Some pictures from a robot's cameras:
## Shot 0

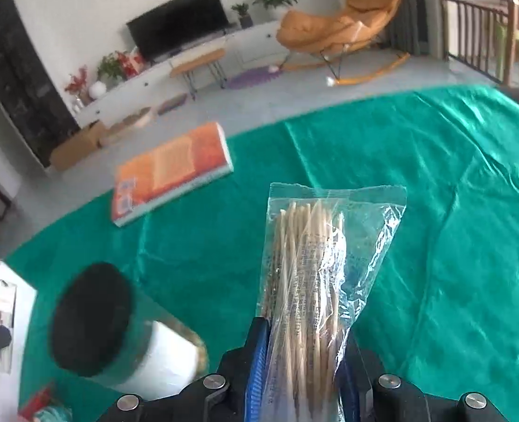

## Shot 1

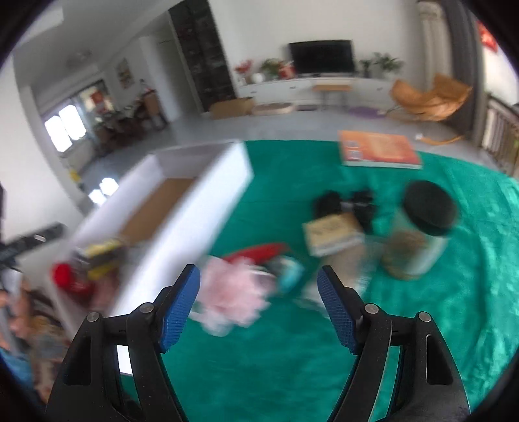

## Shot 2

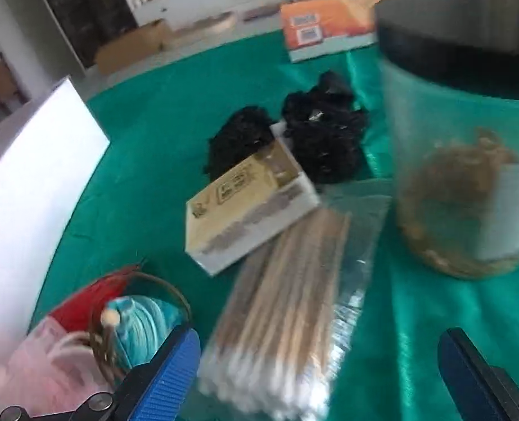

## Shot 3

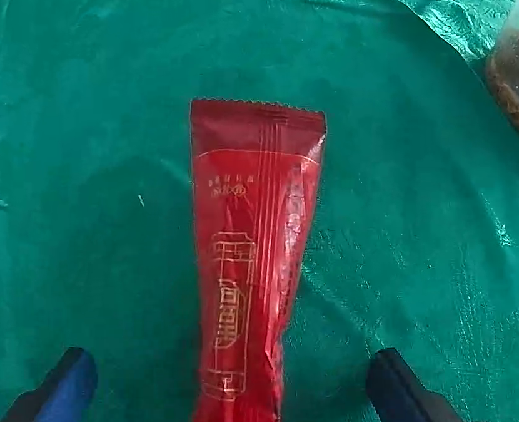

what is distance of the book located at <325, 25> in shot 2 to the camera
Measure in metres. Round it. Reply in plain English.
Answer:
About 0.35m.
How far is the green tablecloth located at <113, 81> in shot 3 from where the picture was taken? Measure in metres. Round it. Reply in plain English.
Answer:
Around 0.17m.
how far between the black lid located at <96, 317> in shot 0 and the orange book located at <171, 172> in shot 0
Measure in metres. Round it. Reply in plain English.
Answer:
About 0.30m.
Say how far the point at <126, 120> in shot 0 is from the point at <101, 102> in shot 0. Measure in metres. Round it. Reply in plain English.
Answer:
Looks like 0.37m.
